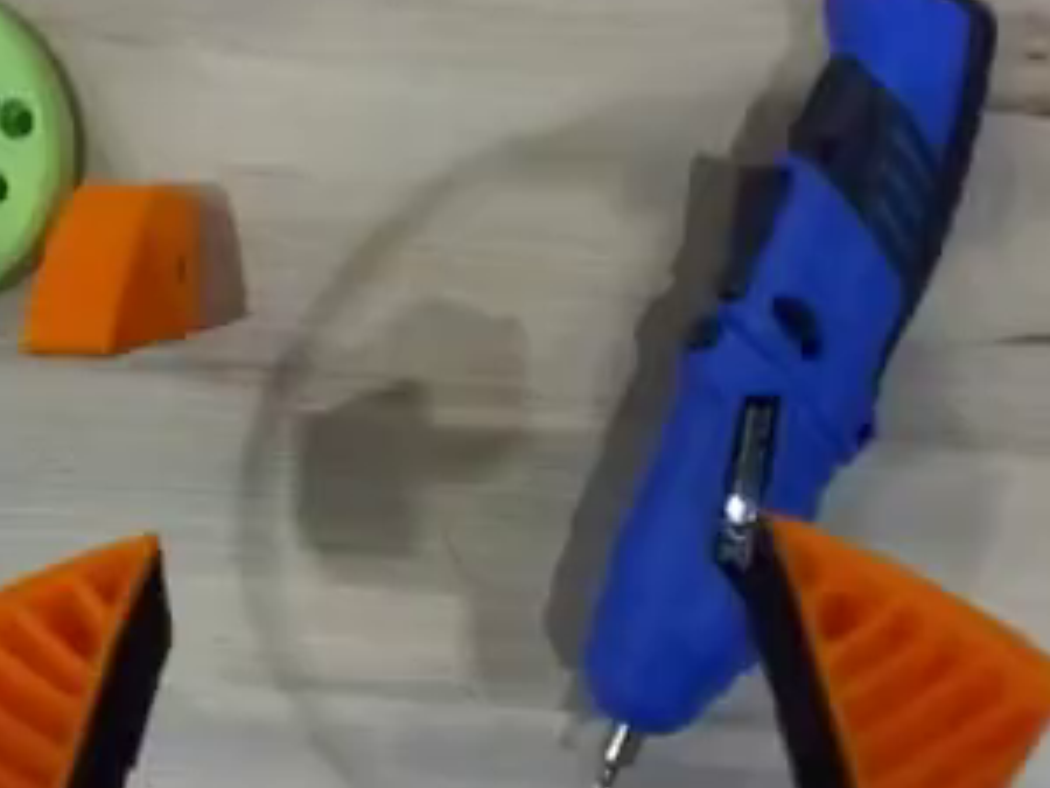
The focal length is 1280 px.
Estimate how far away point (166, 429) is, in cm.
37.4
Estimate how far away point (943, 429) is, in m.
0.365
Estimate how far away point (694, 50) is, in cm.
34.9
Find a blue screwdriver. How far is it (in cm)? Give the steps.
Pixel: (841, 208)
Opposite edges: (682, 354), (872, 425)
Size in the image = sqrt((872 - 682)^2 + (425 - 354)^2) = 203 px
Actual size ≈ 5.2 cm
Depth = focal length * actual size / size in the image = 1280 * 5.2 / 203 = 32.8 cm
